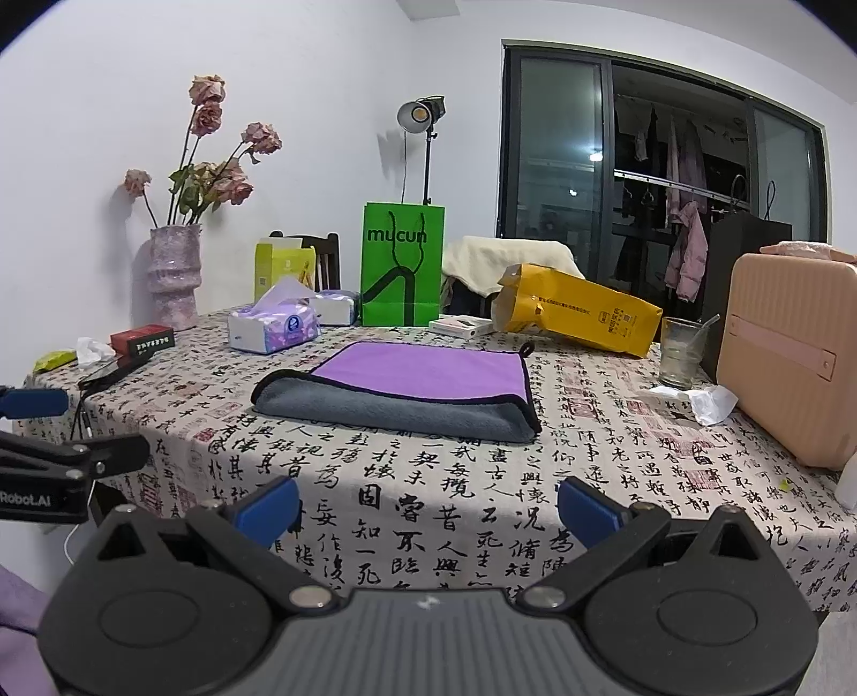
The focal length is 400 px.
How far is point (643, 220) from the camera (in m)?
2.993
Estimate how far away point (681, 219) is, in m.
2.421
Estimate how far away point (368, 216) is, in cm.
78.6
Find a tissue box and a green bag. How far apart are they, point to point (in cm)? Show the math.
Tissue box: at (287, 325), depth ≈ 63.1 cm
Green bag: at (403, 237), depth ≈ 81.3 cm
Gap across the image ≈ 28.0 cm
Depth gap = 81.3 − 63.1 = 18.2 cm
Straight-line distance = √(gap across the image² + depth gap²) = √(28.0² + 18.2²) = 33.4 cm
